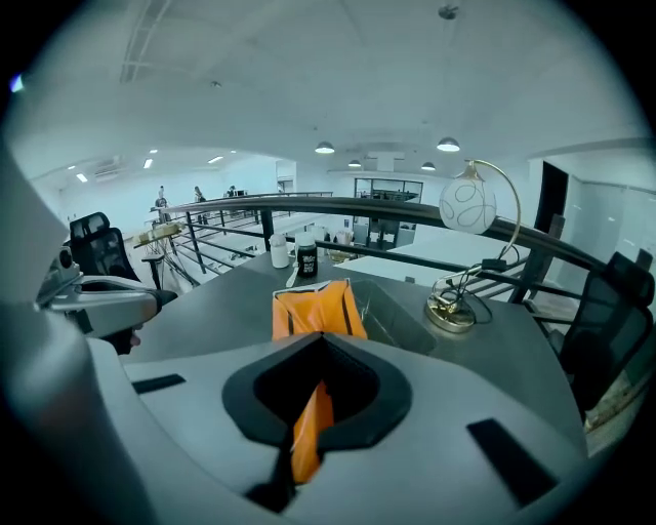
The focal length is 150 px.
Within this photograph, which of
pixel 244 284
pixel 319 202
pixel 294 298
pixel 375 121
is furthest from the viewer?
pixel 375 121

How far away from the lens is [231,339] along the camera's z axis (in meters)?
0.305

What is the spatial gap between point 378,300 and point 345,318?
263 mm

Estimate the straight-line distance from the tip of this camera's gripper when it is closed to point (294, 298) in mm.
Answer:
37

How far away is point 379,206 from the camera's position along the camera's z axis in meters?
0.579

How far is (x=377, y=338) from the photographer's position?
32.3 cm

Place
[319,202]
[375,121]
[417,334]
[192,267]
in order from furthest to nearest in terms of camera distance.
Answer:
[375,121]
[192,267]
[319,202]
[417,334]

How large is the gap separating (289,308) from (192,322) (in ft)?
1.366

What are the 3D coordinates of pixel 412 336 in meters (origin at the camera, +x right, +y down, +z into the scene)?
(0.168, 0.153, 0.260)

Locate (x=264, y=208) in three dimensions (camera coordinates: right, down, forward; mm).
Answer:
(-356, -291, 847)

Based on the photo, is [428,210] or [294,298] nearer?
[294,298]

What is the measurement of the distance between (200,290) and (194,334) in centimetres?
21.9

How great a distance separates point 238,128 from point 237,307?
4.314 m

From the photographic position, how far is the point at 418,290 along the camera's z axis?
19.07 inches

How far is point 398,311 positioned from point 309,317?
0.254 m

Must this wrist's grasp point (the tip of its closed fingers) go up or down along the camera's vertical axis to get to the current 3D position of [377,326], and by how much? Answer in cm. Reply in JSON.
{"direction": "down", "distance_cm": 11.5}

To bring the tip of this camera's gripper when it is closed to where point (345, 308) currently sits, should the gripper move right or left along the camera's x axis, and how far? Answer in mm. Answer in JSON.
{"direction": "right", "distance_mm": 24}

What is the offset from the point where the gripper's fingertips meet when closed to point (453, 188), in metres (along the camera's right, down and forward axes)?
(0.271, -0.199, 0.145)

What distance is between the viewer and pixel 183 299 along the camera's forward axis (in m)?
0.406

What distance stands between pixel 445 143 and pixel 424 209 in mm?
3615

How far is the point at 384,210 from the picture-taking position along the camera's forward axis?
0.574m

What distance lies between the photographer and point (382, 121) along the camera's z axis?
3124 mm

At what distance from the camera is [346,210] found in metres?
0.647

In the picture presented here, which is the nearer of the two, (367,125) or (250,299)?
(250,299)

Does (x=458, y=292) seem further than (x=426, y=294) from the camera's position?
No

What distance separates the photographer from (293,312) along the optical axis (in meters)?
0.126

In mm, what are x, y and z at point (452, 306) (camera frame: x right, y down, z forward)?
(355, 133, 354)
